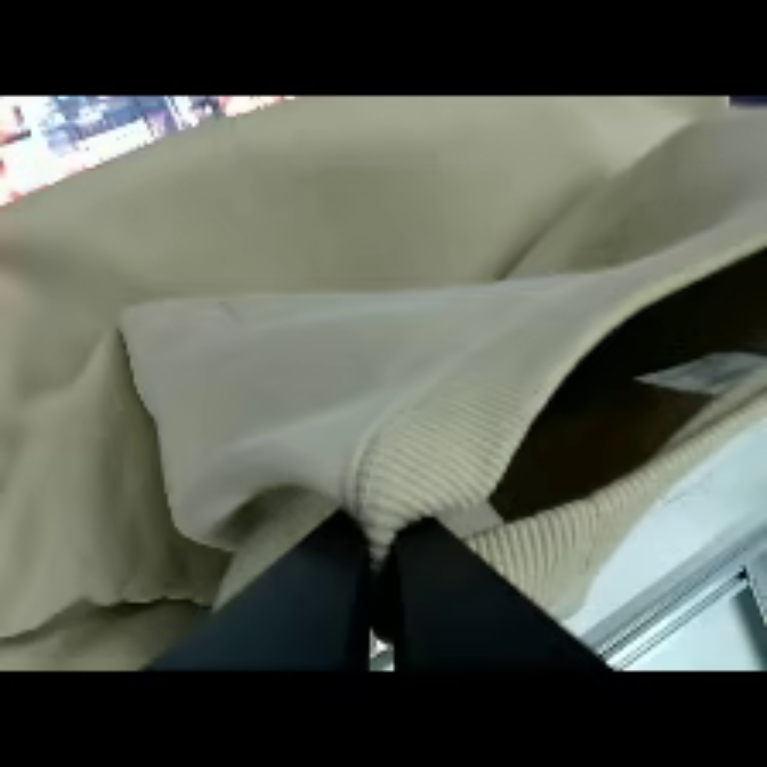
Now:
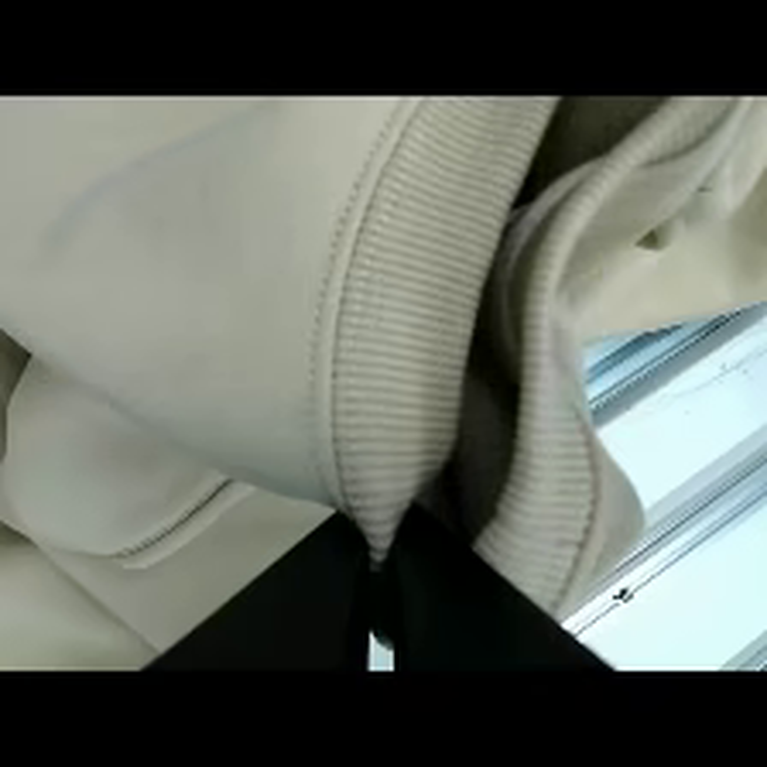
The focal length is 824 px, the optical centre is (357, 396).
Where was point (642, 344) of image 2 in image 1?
hidden
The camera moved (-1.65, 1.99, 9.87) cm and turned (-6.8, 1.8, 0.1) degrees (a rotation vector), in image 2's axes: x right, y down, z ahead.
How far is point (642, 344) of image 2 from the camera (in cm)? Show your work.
In image 1: hidden, so can't triangulate
Depth ≈ 42.4 cm
